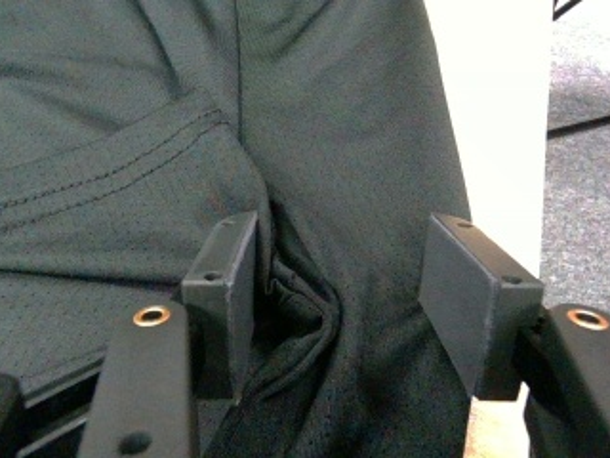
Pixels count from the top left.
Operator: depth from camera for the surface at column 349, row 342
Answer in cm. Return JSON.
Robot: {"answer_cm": 9.2}
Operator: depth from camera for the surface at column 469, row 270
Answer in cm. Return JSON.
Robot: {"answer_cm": 7.8}
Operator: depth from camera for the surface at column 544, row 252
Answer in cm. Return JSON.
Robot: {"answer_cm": 87.6}
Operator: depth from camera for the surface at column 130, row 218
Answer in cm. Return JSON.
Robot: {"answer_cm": 10.5}
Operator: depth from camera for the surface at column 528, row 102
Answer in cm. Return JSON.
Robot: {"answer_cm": 15.0}
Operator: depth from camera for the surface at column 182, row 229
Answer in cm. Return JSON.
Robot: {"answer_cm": 10.5}
